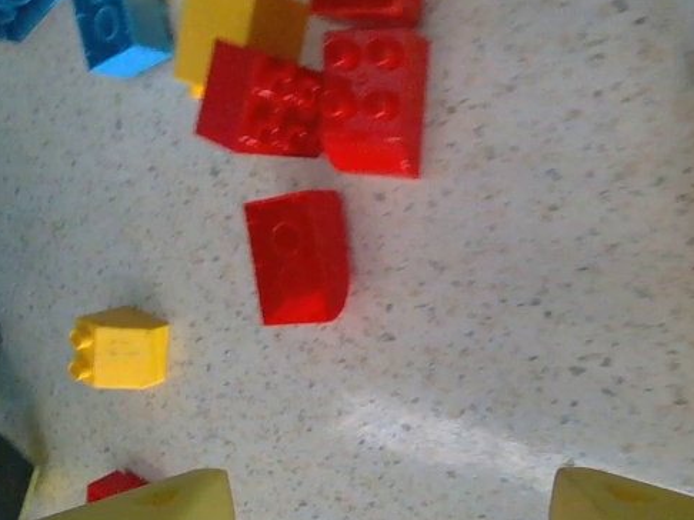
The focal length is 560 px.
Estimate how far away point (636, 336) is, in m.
0.18
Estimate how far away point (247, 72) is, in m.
0.17
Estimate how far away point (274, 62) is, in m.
0.17
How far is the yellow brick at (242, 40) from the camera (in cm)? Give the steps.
Physical span ≈ 4.3 cm
Edge pixels: (180, 30), (300, 50)
Apparent span = √((300 − 180)² + (50 − 30)²) = 122 px
Depth = focal length × physical span ÷ apparent span = 560 × 4.3 ÷ 122 = 19.7 cm
